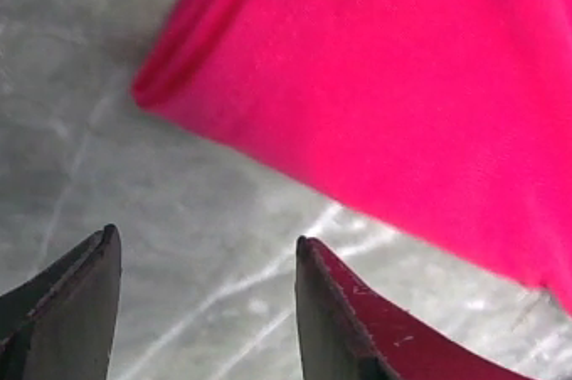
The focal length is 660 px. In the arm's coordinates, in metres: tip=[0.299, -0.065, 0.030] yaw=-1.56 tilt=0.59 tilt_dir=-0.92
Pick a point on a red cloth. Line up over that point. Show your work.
Red cloth: pixel (476, 5)
Spot straight below the gripper: (168, 199)
Offset right in the picture ≈ 0.083 m
Offset up in the picture ≈ 0.041 m
Picture right, in the arm's axes = (cos(yaw), sin(yaw)) = (cos(-1.56), sin(-1.56)) = (0.011, -1.000)
Picture up, in the arm's axes = (-sin(yaw), cos(yaw)) = (1.000, 0.011)
Move = offset right · picture right + offset up · picture up = 0.083 · (0.011, -1.000) + 0.041 · (1.000, 0.011) = (0.042, -0.083) m
Goal = tip + move = (0.299, -0.065) + (0.042, -0.083) = (0.341, -0.148) m
Distance to move = √(0.042² + (-0.083)²) = 0.093 m
Lined up already (within 0.02 m)? 0.093 ≥ 0.02, so no
